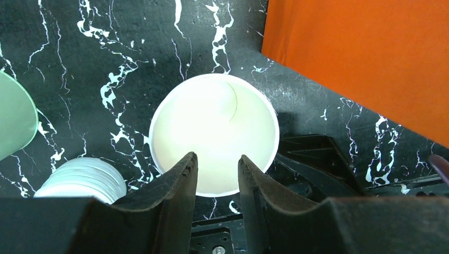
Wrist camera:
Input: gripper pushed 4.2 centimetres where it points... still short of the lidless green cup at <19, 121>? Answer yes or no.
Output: Yes
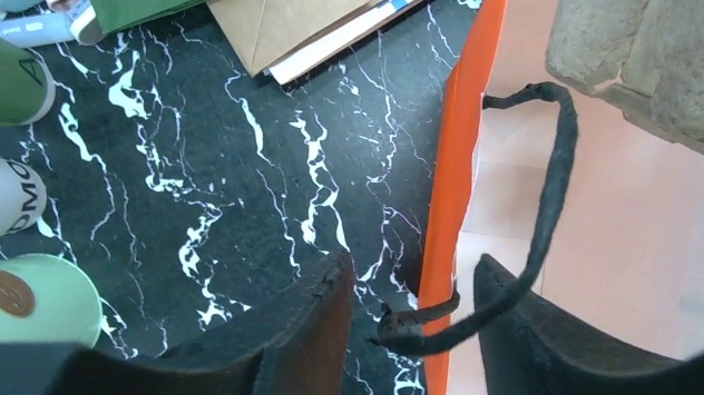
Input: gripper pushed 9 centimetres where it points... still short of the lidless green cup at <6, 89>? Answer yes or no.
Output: Yes
